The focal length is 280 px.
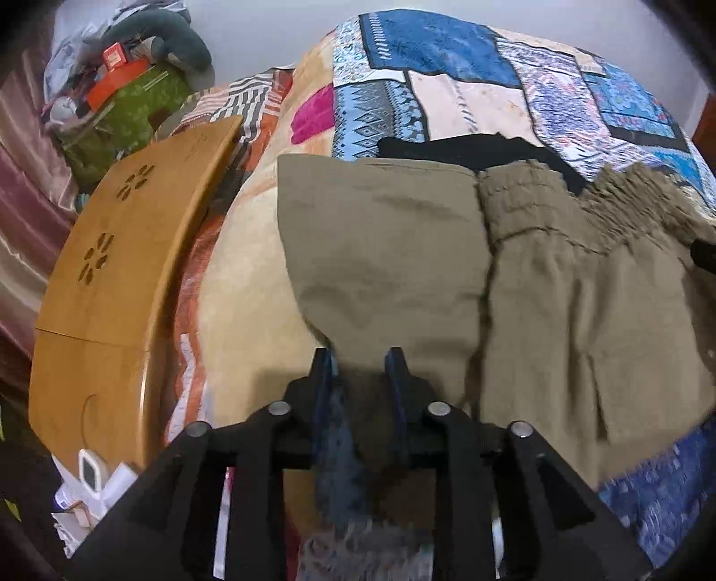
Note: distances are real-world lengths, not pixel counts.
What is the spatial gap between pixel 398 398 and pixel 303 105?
0.317 m

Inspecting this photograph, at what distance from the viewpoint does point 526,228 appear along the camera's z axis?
0.119 metres

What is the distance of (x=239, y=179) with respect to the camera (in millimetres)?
349

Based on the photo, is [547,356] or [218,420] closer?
[547,356]

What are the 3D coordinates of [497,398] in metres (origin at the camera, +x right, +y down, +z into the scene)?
(0.053, 0.042, 0.090)

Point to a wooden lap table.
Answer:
(112, 277)

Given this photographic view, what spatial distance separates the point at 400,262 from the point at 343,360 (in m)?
0.052

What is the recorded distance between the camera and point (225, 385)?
0.123 metres

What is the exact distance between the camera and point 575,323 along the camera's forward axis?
94 mm

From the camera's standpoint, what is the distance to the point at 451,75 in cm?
24.7

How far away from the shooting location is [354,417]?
10.8cm

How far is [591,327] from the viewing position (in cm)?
8.9

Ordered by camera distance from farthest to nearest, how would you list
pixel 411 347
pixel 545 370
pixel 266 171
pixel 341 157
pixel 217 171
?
pixel 217 171 > pixel 266 171 > pixel 341 157 > pixel 411 347 > pixel 545 370

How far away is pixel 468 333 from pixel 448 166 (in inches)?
4.11

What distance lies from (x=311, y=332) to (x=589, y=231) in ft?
0.545

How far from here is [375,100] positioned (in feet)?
0.728

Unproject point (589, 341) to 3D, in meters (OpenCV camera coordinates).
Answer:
(0.100, 0.023, 0.086)

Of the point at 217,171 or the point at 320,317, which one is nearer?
the point at 320,317
